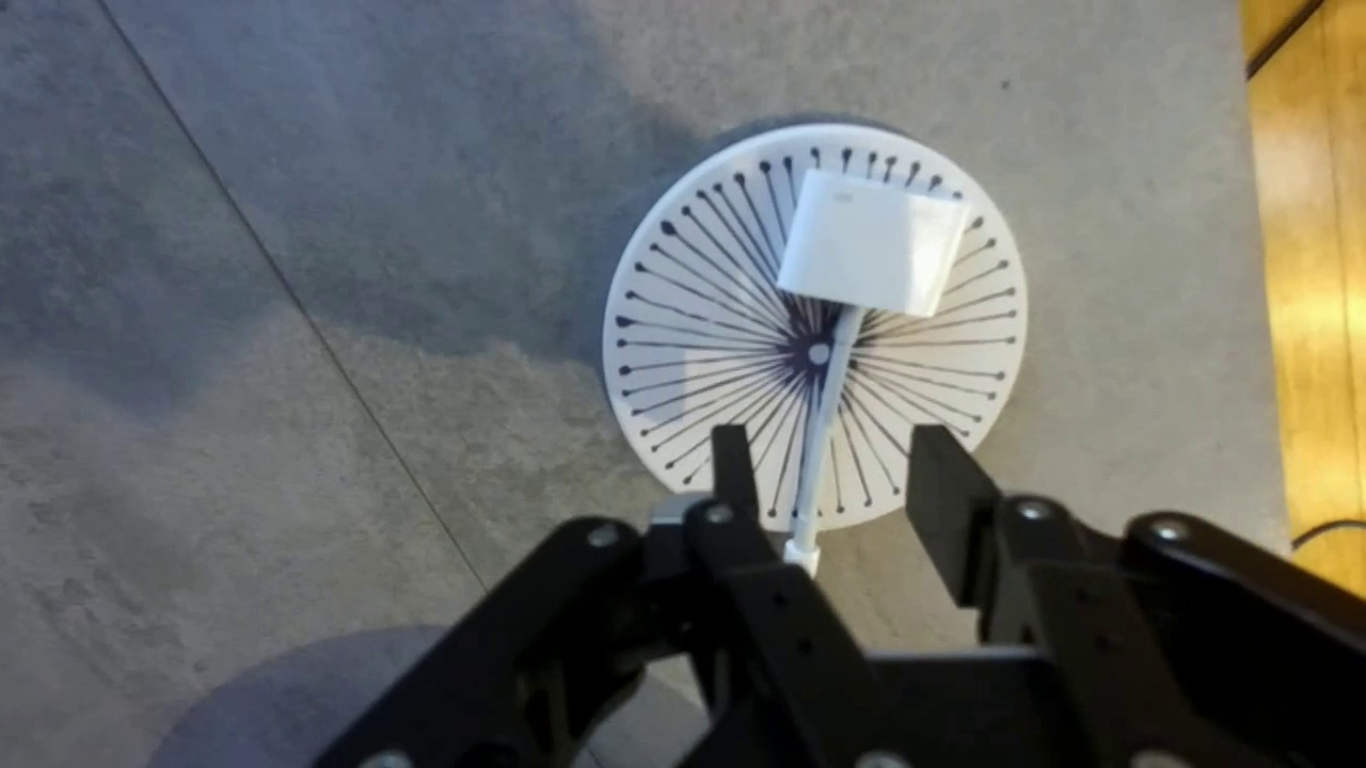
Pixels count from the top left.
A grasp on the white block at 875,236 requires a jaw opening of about 2.6 cm.
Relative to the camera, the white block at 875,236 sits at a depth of 17.1 cm.
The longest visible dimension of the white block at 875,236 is 3.7 cm.
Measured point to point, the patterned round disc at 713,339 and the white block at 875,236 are 4.4 cm apart.
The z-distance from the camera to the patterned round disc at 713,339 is 18.5 cm.
